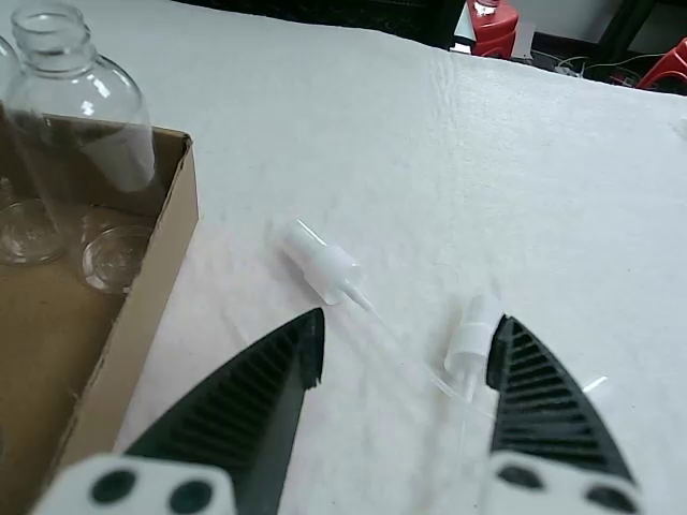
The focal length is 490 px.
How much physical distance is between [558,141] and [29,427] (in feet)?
1.09

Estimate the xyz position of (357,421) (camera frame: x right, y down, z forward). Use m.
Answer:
(0.008, 0.067, 0.195)

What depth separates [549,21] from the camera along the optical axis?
114.8 centimetres

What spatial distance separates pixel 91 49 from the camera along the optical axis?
14.3 centimetres

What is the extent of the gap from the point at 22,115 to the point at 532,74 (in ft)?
1.15

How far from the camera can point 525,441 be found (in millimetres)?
84

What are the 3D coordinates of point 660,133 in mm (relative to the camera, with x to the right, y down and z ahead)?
(234, -86, 354)

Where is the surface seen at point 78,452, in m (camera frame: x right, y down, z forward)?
(-0.074, 0.058, 0.141)

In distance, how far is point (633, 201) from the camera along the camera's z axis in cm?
30.3

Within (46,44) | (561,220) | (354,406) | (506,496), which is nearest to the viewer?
(506,496)

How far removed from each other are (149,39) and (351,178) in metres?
0.18

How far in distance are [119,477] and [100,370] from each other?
7.8 centimetres

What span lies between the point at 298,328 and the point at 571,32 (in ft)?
4.26

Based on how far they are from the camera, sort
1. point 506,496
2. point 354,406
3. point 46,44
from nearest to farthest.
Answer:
point 506,496, point 46,44, point 354,406

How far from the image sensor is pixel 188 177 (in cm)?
20.6

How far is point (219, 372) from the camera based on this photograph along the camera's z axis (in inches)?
4.26

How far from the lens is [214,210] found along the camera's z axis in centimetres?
24.9

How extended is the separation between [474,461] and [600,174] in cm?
21.3

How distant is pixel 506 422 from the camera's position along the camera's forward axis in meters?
0.09

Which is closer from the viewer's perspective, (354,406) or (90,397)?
(90,397)

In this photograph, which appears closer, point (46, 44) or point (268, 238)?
point (46, 44)

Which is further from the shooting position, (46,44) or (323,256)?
(323,256)

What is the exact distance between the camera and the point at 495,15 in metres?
0.81
